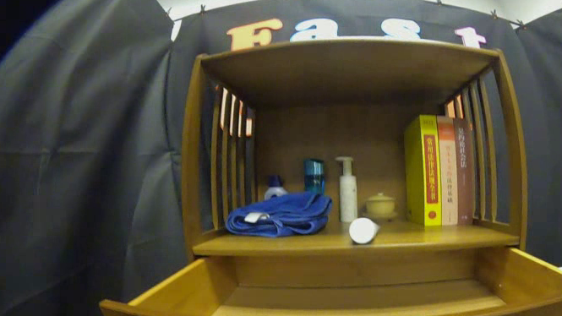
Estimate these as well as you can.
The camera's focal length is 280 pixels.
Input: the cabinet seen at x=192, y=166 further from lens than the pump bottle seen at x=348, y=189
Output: No.
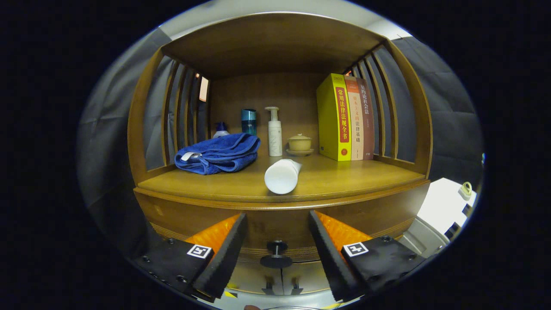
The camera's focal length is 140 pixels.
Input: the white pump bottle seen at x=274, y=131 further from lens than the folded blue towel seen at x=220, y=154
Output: Yes.
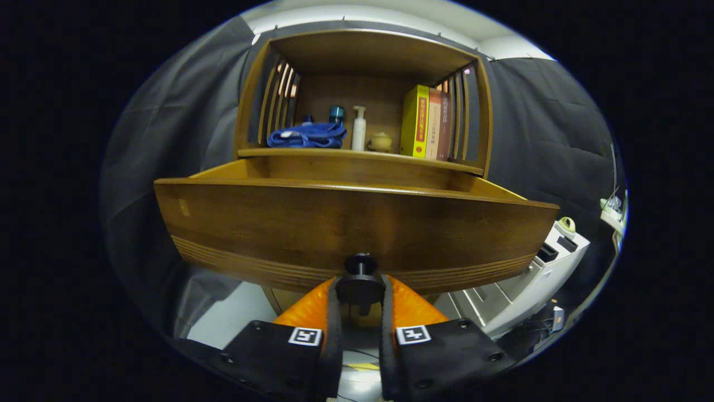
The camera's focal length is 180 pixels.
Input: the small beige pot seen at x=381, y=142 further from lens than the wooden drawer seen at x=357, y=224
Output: Yes.
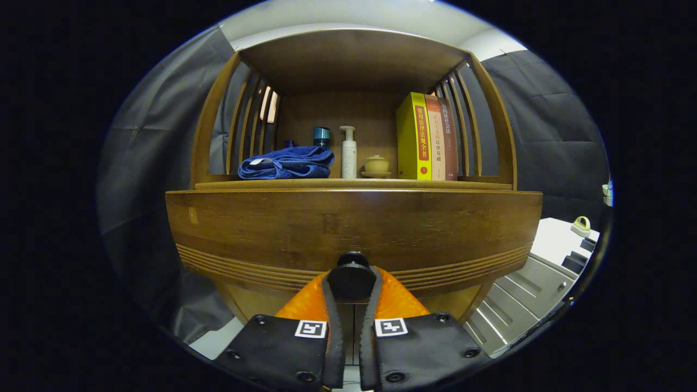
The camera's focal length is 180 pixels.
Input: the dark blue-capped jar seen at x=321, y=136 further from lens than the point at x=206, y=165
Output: Yes.
